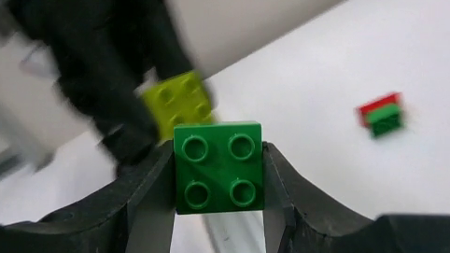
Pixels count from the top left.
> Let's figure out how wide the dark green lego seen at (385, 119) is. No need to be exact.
2 inches
